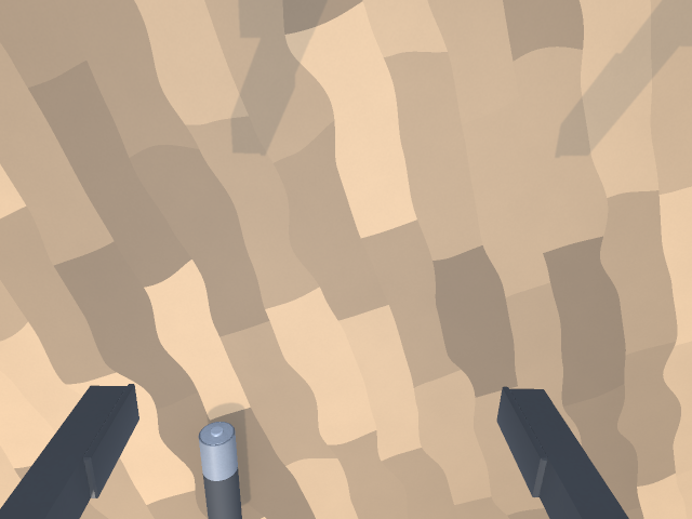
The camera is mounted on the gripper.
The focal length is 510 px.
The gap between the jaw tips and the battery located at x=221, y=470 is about 10.1 centimeters.
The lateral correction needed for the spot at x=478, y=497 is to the right.
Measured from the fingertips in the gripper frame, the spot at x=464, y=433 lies 6.0 centimeters to the right, 7.1 centimeters down and 7.1 centimeters forward.
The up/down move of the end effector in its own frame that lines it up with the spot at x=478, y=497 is 11.0 centimeters down.
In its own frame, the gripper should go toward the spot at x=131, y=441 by 8.1 centimeters to the left and 6.9 centimeters down.
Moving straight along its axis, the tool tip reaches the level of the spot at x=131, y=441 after 6.8 centimeters.
